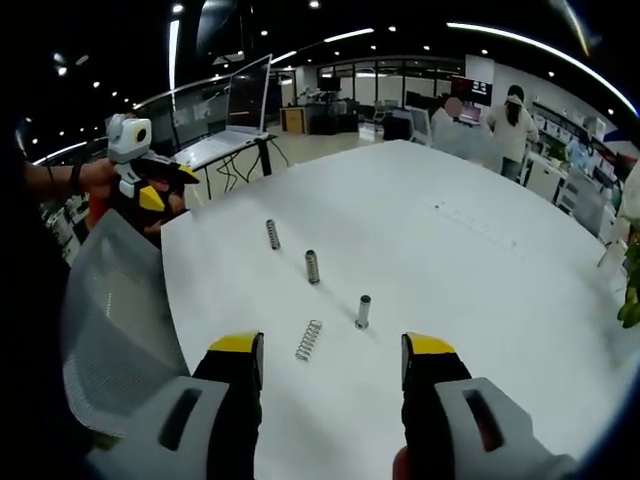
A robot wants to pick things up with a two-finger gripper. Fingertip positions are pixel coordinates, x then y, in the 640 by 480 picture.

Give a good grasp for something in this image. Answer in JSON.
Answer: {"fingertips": [[349, 325], [376, 303]]}

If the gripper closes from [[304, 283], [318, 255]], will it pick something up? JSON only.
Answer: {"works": true}

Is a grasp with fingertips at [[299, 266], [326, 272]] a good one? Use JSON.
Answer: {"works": true}

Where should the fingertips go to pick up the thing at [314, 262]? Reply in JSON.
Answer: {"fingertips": [[296, 274], [328, 263]]}

